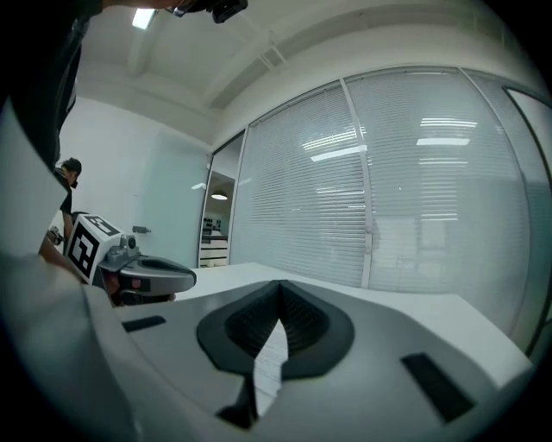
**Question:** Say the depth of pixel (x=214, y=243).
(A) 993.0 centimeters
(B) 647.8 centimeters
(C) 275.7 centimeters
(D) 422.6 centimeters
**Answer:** C

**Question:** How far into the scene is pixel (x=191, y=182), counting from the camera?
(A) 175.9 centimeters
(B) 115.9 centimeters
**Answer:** A

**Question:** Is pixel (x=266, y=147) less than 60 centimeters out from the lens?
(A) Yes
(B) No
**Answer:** B

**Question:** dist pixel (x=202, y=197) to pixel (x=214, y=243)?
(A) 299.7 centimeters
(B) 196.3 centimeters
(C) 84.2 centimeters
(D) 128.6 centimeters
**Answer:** D

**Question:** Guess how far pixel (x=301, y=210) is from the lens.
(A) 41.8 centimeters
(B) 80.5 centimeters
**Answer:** B

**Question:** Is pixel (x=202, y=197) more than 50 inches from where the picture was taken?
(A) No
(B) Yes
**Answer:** B

